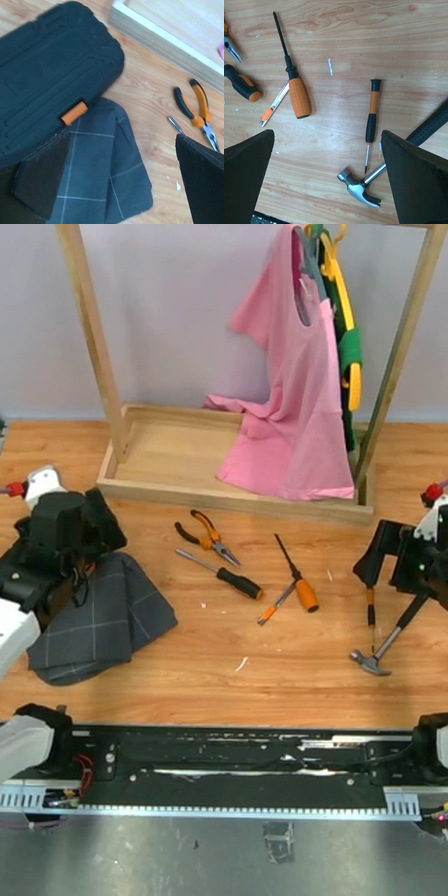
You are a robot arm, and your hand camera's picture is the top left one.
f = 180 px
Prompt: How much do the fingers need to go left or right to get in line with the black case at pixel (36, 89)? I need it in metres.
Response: 0.111 metres to the left.

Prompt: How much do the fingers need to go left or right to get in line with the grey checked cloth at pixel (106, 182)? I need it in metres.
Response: 0.024 metres to the left.

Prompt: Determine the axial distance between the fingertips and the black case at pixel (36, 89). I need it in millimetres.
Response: About 88 millimetres.

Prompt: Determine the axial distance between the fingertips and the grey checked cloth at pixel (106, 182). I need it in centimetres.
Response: About 1.6 centimetres.

